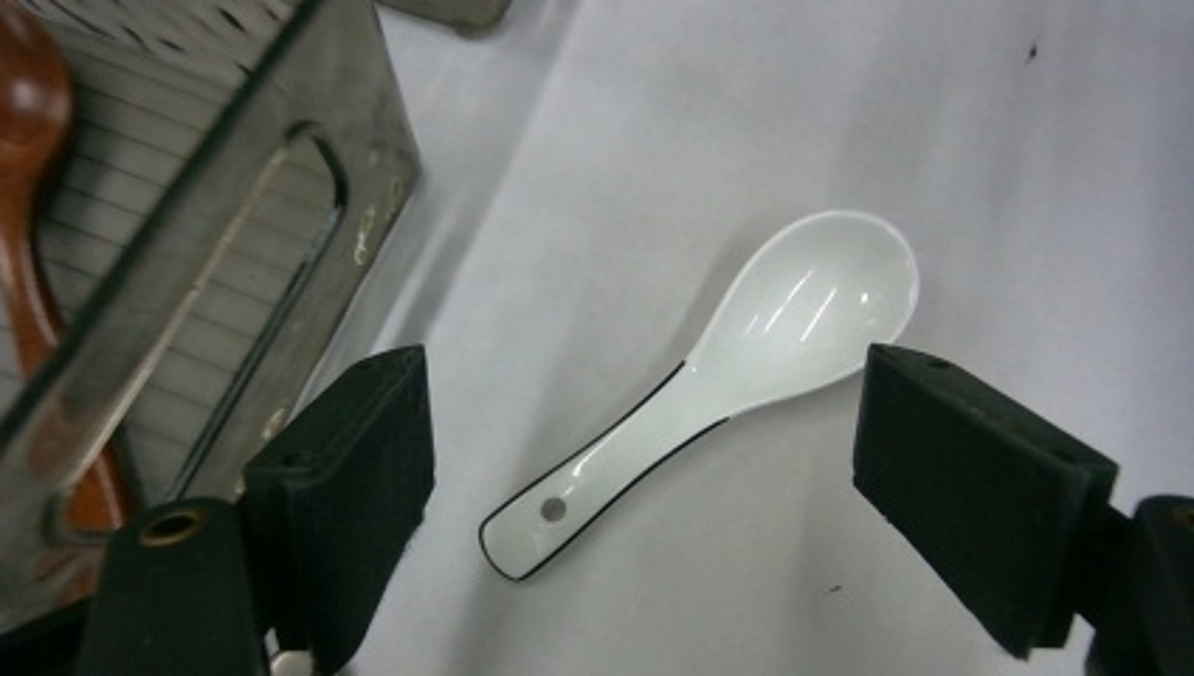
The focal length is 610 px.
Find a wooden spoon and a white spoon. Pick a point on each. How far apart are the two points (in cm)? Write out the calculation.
Wooden spoon: at (35, 77), depth ≈ 16.2 cm
White spoon: at (818, 302), depth ≈ 16.4 cm
Gap across the image ≈ 21.7 cm
Depth gap = 16.4 − 16.2 = 0.2 cm
Distance = √(gap across the image² + depth gap²) = √(21.7² + 0.2²) = 21.7 cm
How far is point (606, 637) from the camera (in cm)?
14.8
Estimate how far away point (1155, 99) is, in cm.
21.6
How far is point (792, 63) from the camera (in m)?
0.21
